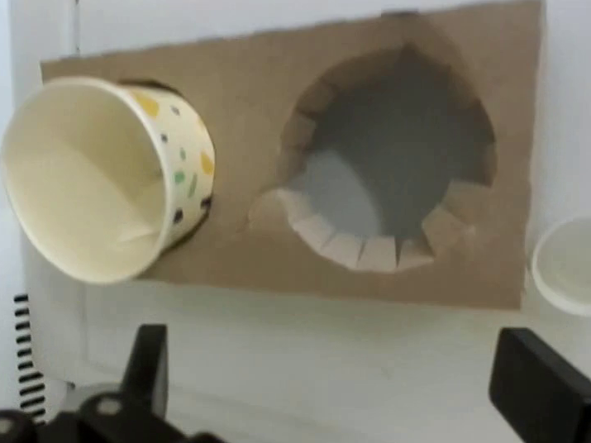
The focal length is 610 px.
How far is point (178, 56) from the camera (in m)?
0.258
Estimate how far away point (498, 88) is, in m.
0.207
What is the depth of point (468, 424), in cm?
31.5
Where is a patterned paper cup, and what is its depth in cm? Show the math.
Position in the image: (85, 183)
Opposite edges: (1, 170), (214, 192)
Apparent span = sqrt((214 - 1)^2 + (192 - 170)^2) = 214 px
Actual span: about 9.5 cm
Depth = focal length * actual span / apparent span = 610 * 9.5 / 214 = 27.1 cm
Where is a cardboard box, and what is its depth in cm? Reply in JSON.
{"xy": [245, 149], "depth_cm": 25.6}
